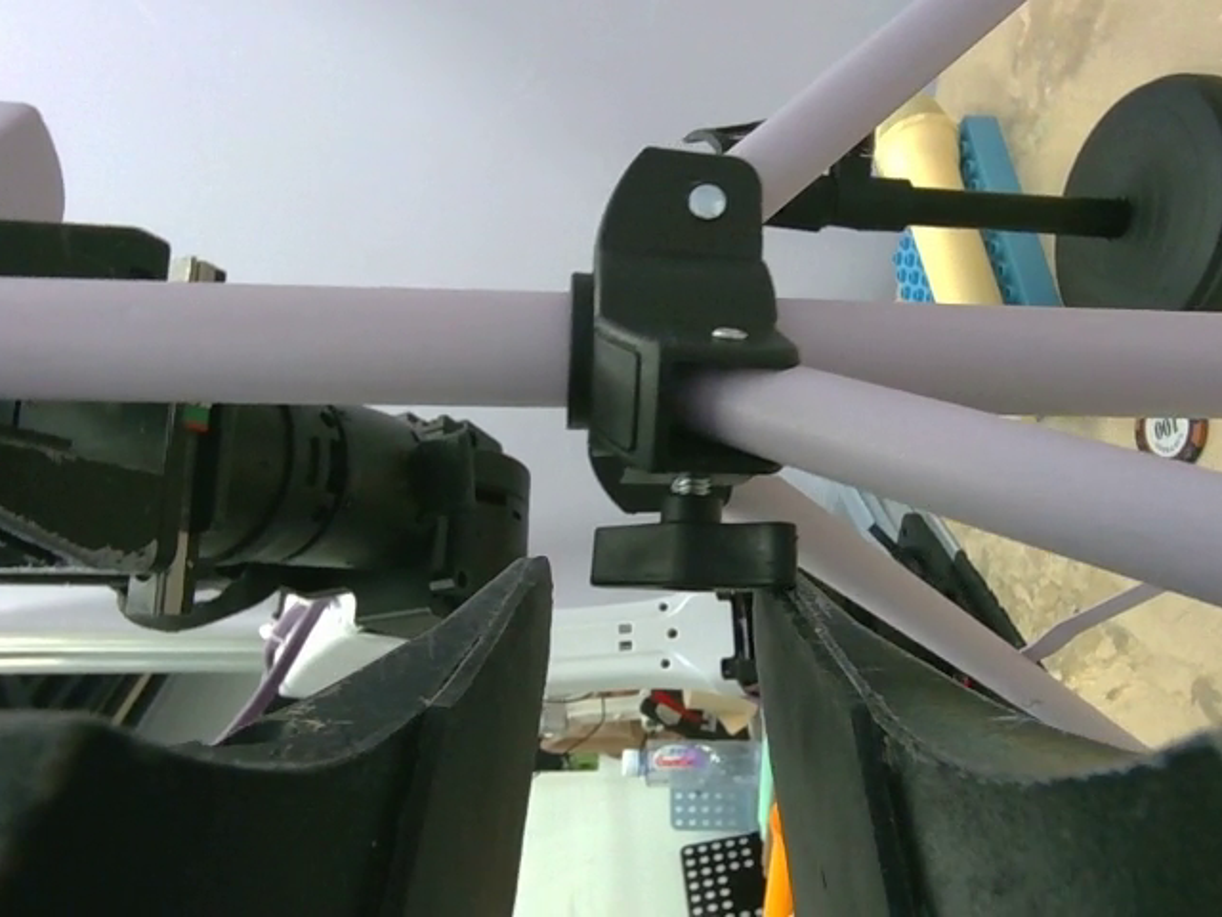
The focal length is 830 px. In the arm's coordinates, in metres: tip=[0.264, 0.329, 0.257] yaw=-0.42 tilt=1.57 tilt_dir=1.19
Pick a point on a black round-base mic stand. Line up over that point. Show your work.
Black round-base mic stand: pixel (1167, 190)
Going straight down, the gripper lands: right of the image
Error right in the image ≈ -0.028 m
Error up in the image ≈ 0.222 m
Image right, in the arm's axes = (cos(yaw), sin(yaw)) = (cos(-0.42), sin(-0.42)) = (0.913, -0.408)
Image up, in the arm's axes = (-sin(yaw), cos(yaw)) = (0.408, 0.913)
Move = error right × image right + error up × image up = -0.028 × (0.913, -0.408) + 0.222 × (0.408, 0.913) = (0.065, 0.214) m
Target = tip + move = (0.264, 0.329) + (0.065, 0.214) = (0.329, 0.543) m
Length of the move = √(0.065² + 0.214²) = 0.224 m
Lined up to begin with (within 0.02 m)? 0.224 ≥ 0.02, so no
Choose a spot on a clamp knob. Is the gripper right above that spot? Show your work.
Clamp knob: pixel (694, 556)
Going straight down, the gripper lands: right of the image
Error right in the image ≈ 0.028 m, ignoring height (the point only appears left of the landing spot because of the viewpoint)
Error up in the image ≈ -0.006 m
Image right, in the arm's axes = (cos(yaw), sin(yaw)) = (cos(-0.42), sin(-0.42)) = (0.913, -0.408)
Image up, in the arm's axes = (-sin(yaw), cos(yaw)) = (0.408, 0.913)
Move = error right × image right + error up × image up = 0.028 × (0.913, -0.408) + (-0.006) × (0.408, 0.913) = (0.023, -0.017) m
Target = tip + move = (0.264, 0.329) + (0.023, -0.017) = (0.287, 0.312) m
Length of the move = √(0.023² + (-0.017)²) = 0.029 m
Lined up (within 0.02 m)? 0.029 ≥ 0.02, so no
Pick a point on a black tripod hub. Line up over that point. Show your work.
Black tripod hub: pixel (680, 323)
Going straight down, the gripper lands: right of the image
Error right in the image ≈ 0.056 m, ignoring height (the point only appears left of the landing spot because of the viewpoint)
Error up in the image ≈ 0.013 m
Image right, in the arm's axes = (cos(yaw), sin(yaw)) = (cos(-0.42), sin(-0.42)) = (0.913, -0.408)
Image up, in the arm's axes = (-sin(yaw), cos(yaw)) = (0.408, 0.913)
Move = error right × image right + error up × image up = 0.056 × (0.913, -0.408) + 0.013 × (0.408, 0.913) = (0.056, -0.011) m
Target = tip + move = (0.264, 0.329) + (0.056, -0.011) = (0.320, 0.318) m
Length of the move = √(0.056² + (-0.011)²) = 0.057 m
Lined up to begin with (within 0.02 m)? 0.057 ≥ 0.02, so no
